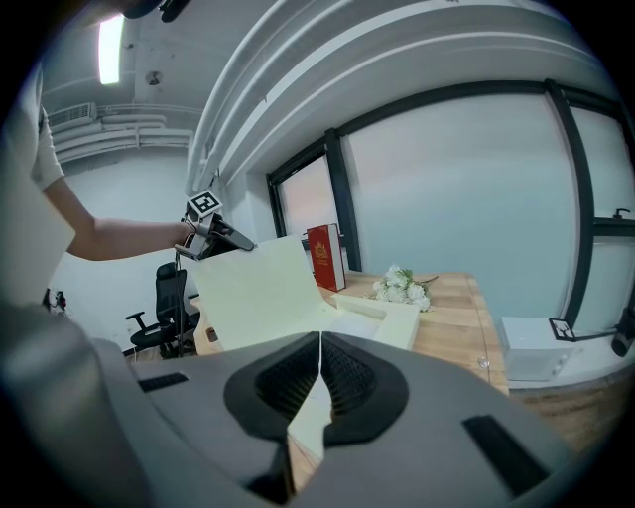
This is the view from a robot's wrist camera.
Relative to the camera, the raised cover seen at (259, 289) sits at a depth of 14.1 inches.
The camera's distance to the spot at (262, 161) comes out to 49.5 inches.
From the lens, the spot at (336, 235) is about 22.5 inches away.
